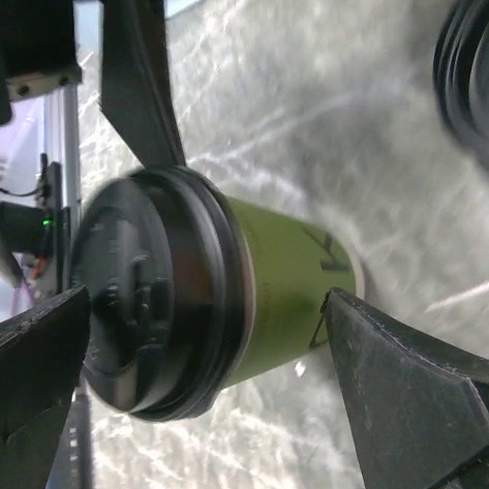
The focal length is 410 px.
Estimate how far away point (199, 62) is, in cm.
34.4
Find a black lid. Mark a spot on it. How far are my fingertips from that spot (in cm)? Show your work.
Where the fingertips would meet: at (208, 296), depth ≈ 14.9 cm
Black lid: at (158, 266), depth ≈ 12.1 cm
Forward = object depth - fingertip depth = 12.1 - 14.9 = -2.8 cm
Right of the fingertips ≈ -1.4 cm
Down from the fingertips ≈ -1.2 cm
Total distance = √(forward² + right² + down²) = √((-2.8)² + (-1.4)² + (-1.2)²) = 3.4 cm
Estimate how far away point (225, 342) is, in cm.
12.2
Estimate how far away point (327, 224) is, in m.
0.223
